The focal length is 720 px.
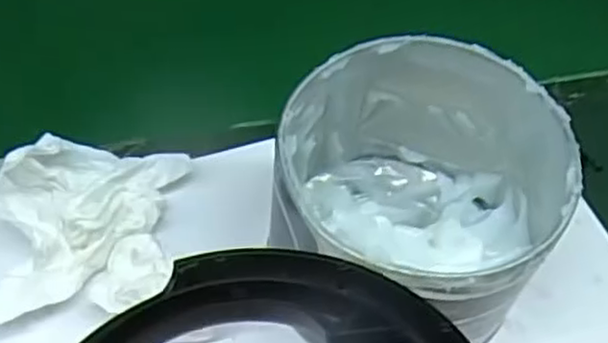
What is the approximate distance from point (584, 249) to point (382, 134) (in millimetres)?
126

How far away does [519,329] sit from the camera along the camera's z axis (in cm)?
37.0

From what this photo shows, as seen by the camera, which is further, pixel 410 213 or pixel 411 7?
pixel 411 7

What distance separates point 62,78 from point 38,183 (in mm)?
531

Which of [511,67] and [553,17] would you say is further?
[553,17]

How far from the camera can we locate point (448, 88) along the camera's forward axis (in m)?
0.357

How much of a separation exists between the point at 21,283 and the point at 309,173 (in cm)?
15.7

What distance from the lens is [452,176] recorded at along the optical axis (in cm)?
40.4

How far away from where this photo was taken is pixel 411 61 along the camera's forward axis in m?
0.341

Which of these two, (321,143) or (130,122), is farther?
(130,122)

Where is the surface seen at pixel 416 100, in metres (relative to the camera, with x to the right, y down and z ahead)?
(0.057, -0.036, 0.369)

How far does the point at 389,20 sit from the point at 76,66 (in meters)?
0.396

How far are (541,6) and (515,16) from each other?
3.4cm

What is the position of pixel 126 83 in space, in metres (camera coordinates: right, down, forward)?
(-0.226, -0.112, 0.920)

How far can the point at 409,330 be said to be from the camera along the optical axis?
21.0 cm

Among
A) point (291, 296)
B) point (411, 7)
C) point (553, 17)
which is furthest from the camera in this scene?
point (411, 7)

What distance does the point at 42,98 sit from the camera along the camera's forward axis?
2.826ft

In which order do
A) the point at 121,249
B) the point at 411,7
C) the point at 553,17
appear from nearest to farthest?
the point at 121,249
the point at 553,17
the point at 411,7

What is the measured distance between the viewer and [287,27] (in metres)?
0.960

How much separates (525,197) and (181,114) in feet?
2.165

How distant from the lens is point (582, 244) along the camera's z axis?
0.395 meters

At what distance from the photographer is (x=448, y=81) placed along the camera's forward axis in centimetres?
35.0

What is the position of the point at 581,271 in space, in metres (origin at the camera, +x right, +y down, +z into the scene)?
(0.148, 0.053, 0.385)
